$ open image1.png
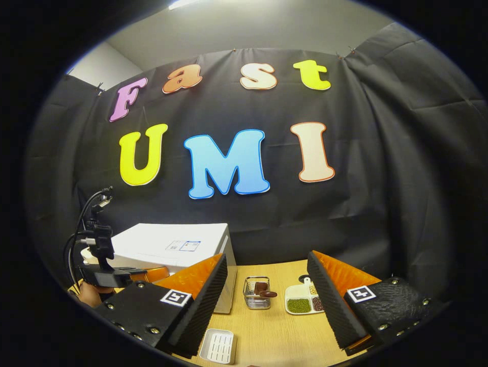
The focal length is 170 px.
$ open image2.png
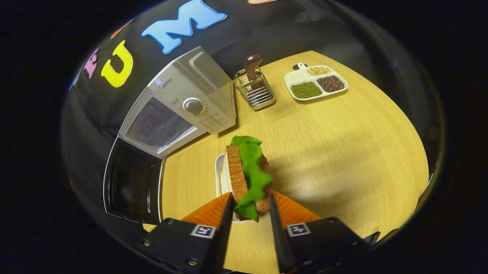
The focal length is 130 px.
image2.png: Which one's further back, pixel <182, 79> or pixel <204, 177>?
Pixel <204, 177>.
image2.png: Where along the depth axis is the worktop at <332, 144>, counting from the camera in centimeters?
About 18.2 cm.
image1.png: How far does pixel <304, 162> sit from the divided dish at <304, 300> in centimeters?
About 54.6 cm.
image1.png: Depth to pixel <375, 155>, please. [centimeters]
About 53.3 cm.
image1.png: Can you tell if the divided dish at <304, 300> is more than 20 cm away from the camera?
Yes.
